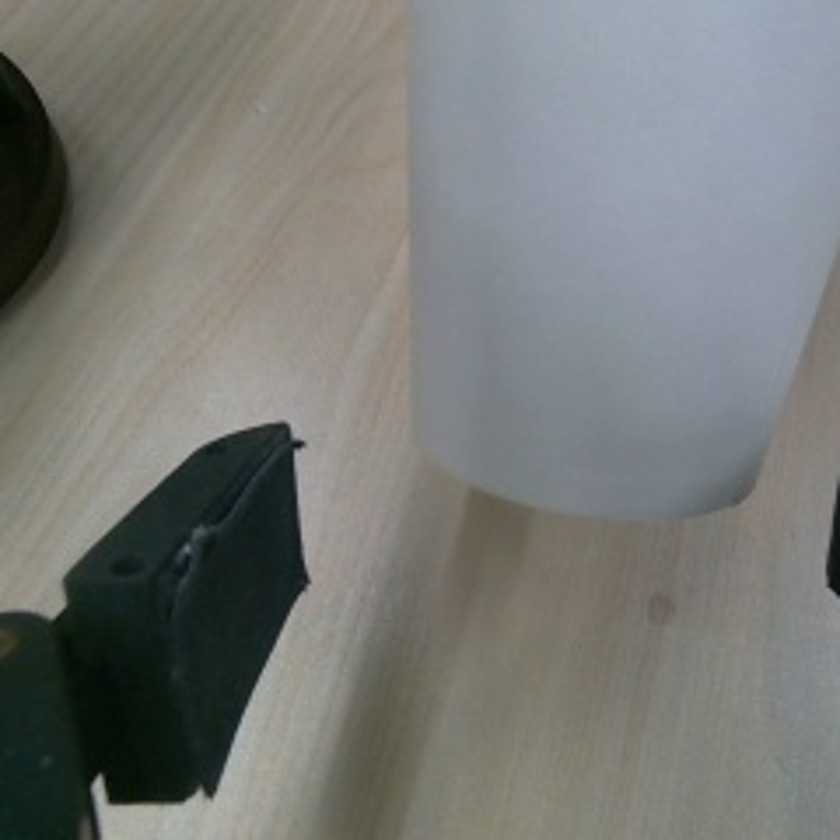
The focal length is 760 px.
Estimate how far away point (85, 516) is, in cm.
14.8
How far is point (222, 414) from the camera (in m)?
0.161
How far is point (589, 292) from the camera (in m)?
0.089
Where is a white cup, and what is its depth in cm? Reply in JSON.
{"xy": [645, 131], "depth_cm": 8.0}
